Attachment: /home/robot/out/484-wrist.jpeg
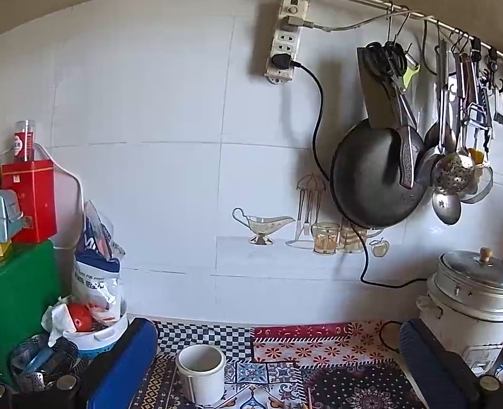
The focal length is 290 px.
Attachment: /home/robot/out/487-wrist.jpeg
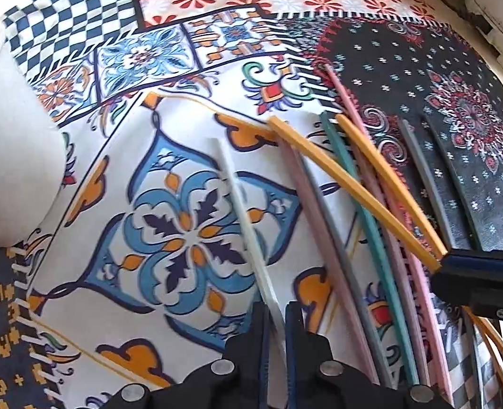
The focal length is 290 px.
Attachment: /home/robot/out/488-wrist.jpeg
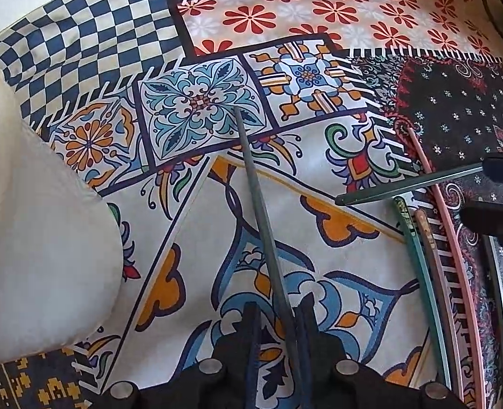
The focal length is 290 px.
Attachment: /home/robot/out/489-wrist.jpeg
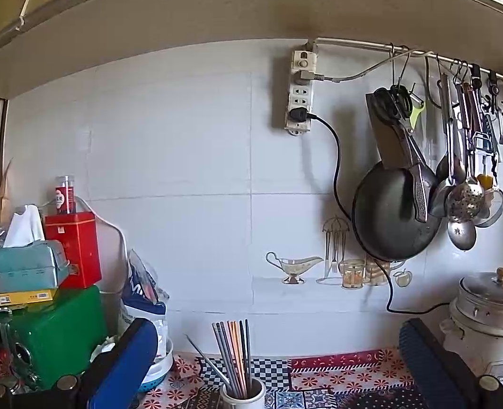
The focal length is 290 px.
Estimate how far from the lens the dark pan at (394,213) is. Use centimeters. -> 55.7 cm
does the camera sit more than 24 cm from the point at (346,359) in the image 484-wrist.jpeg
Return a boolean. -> true
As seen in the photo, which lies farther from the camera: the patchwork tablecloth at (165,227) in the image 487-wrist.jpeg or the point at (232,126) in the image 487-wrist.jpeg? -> the point at (232,126) in the image 487-wrist.jpeg
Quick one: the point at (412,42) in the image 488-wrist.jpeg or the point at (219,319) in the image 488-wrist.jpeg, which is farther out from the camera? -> the point at (412,42) in the image 488-wrist.jpeg
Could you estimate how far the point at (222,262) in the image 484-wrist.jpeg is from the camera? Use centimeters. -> 64.8 cm
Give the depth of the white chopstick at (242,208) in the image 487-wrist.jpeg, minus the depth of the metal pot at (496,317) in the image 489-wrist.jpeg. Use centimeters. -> -27.1 cm
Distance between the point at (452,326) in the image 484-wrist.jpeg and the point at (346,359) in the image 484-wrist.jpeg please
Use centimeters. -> 26.5 cm
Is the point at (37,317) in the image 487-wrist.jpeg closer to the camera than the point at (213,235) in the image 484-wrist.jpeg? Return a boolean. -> true
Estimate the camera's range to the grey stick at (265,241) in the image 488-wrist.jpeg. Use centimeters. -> 13.5 cm
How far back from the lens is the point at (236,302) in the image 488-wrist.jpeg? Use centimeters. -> 12.6 cm
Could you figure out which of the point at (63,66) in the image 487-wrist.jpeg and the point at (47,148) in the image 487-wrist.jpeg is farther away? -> the point at (63,66) in the image 487-wrist.jpeg
